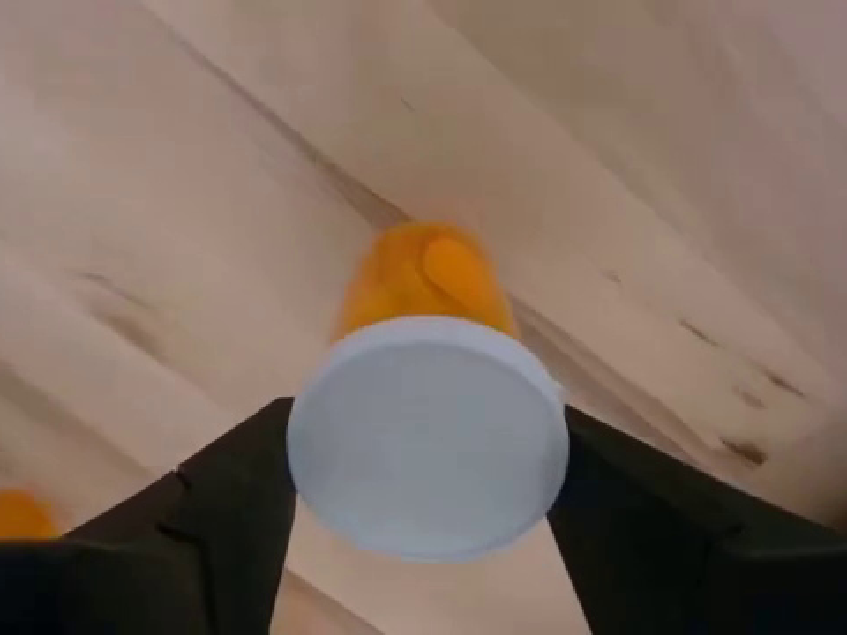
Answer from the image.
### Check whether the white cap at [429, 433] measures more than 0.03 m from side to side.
yes

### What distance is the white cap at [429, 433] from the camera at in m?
0.087

